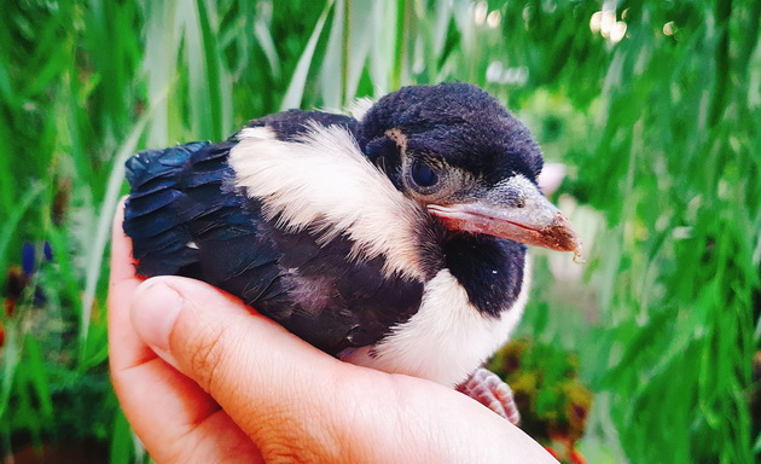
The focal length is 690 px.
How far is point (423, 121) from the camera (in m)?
0.186
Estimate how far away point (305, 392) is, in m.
0.183
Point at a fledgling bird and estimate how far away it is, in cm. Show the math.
Position in the image: (360, 225)
Opposite edges: (128, 203), (577, 247)
Span in the image = sqrt((577 - 128)**2 + (247 - 203)**2) = 451 px
Actual span ~ 12.5 cm
Depth = focal length * actual span / span in the image = 690 * 12.5 / 451 = 19.1 cm
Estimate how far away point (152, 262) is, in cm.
20.9
